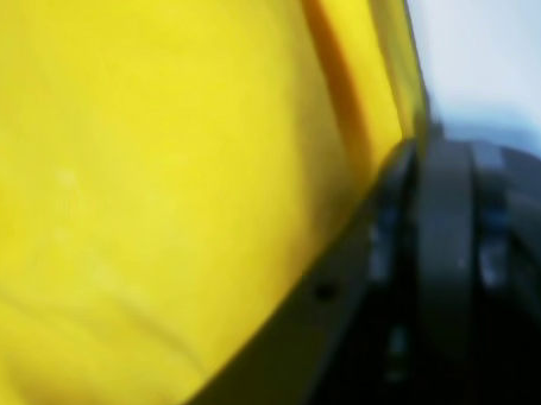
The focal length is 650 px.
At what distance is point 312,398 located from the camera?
6.8 centimetres

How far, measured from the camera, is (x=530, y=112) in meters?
0.116

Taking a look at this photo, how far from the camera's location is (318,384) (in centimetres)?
6.9

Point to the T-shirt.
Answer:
[51,177]

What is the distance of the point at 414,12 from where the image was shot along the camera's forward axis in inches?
4.87

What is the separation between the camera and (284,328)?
0.261 ft
